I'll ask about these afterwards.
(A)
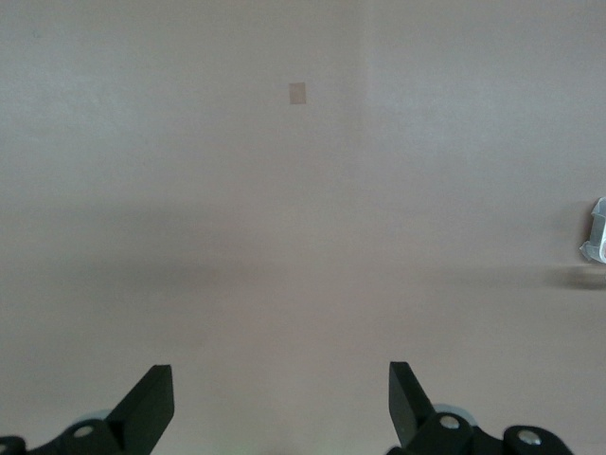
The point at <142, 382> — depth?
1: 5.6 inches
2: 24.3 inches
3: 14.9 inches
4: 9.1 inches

1: 5.6 inches

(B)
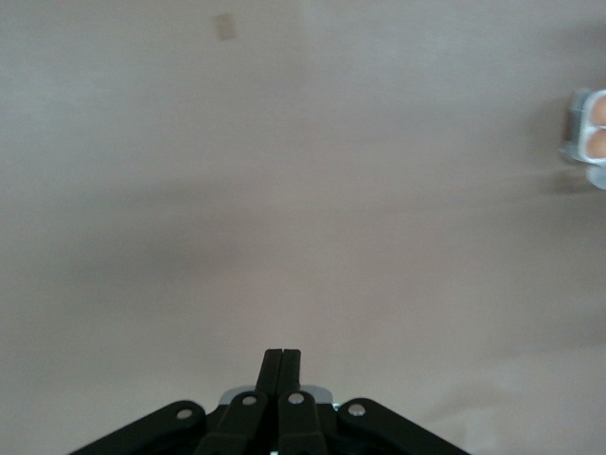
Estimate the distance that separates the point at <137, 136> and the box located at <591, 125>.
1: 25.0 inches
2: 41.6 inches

1: 25.0 inches

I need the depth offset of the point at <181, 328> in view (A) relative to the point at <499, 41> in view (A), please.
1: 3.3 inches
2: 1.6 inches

1: 3.3 inches

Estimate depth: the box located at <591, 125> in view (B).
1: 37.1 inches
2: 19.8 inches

2: 19.8 inches

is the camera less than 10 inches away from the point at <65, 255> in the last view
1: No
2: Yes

1: No

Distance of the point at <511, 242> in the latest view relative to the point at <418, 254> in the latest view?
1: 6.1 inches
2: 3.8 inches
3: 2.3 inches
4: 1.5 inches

1: 6.1 inches

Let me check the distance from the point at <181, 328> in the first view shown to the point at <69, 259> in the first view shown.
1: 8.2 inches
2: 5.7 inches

1: 8.2 inches

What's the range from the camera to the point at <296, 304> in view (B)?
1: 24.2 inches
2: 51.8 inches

1: 24.2 inches

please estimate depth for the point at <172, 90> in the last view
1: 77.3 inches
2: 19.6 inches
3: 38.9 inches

2: 19.6 inches

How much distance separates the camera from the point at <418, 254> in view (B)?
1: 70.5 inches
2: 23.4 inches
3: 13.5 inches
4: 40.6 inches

2: 23.4 inches

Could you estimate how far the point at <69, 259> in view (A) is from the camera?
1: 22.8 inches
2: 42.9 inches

1: 22.8 inches

